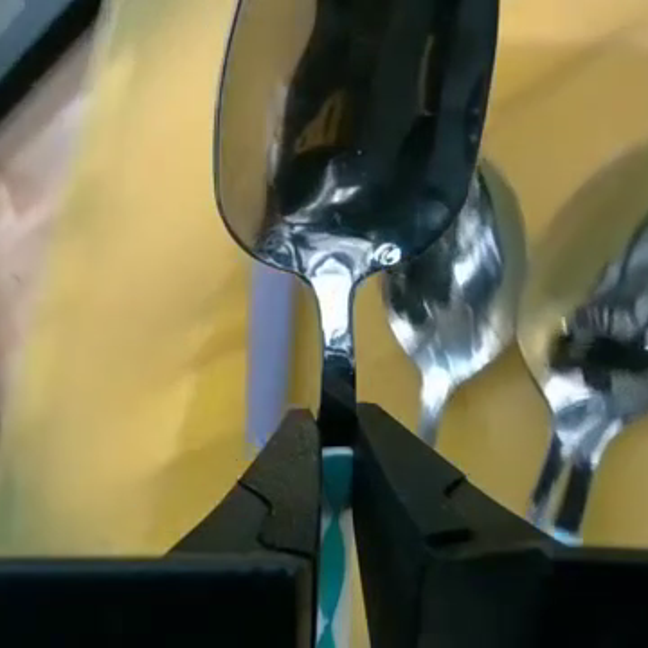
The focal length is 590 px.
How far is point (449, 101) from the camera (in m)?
0.102
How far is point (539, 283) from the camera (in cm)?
13.9
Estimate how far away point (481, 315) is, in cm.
14.3
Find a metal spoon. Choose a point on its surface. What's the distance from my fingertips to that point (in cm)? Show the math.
Where the fingertips would meet: at (325, 432), depth ~ 11.0 cm
Metal spoon: at (357, 78), depth ~ 10.1 cm
Forward = object depth - fingertip depth = 10.1 - 11.0 = -0.9 cm
Right of the fingertips ~ 0.5 cm
Down from the fingertips ~ -6.3 cm
Straight-line distance = sqrt(forward**2 + right**2 + down**2) = sqrt((-0.9)**2 + 0.5**2 + (-6.3)**2) = 6.4 cm
